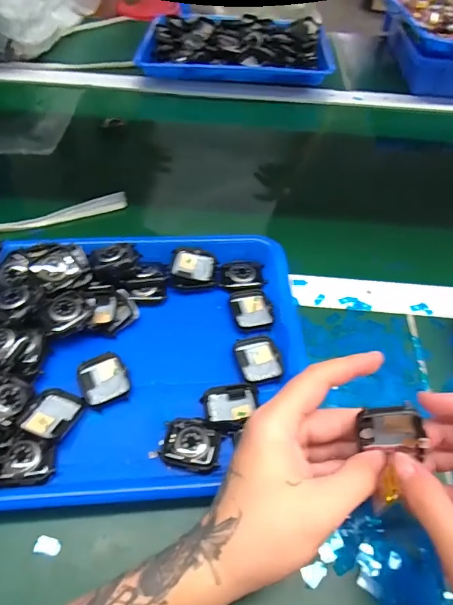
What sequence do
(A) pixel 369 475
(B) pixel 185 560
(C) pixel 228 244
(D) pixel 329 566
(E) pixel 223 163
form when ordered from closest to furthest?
1. (B) pixel 185 560
2. (A) pixel 369 475
3. (D) pixel 329 566
4. (C) pixel 228 244
5. (E) pixel 223 163

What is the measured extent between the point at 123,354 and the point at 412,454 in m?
0.24

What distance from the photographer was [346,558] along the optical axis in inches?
11.28

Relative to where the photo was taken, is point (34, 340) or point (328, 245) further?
point (328, 245)

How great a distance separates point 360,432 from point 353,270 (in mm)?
856

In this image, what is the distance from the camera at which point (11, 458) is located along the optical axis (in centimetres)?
30.2

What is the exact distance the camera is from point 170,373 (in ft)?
1.19

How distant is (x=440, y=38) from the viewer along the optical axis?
63.8 centimetres

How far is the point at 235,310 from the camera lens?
398mm

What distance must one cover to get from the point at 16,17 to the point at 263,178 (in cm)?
56.7

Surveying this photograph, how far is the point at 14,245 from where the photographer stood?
0.40m

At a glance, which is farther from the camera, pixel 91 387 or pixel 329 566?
pixel 91 387

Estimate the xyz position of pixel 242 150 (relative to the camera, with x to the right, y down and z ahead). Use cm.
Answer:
(3.8, -35.8, 98.1)

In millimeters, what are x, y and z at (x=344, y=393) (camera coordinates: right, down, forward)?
(103, 79, 363)

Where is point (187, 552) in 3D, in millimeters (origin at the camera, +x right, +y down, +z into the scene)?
(-20, 130, 218)

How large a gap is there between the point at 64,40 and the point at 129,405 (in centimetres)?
74.5

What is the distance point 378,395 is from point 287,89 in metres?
0.55

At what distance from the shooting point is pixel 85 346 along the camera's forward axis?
0.37m

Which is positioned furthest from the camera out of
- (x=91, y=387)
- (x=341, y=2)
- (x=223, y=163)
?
(x=341, y=2)

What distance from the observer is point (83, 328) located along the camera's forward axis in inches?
14.36

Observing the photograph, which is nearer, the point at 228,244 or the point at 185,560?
the point at 185,560

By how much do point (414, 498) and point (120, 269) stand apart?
0.967 feet

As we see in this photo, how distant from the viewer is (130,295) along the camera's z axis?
0.40 meters
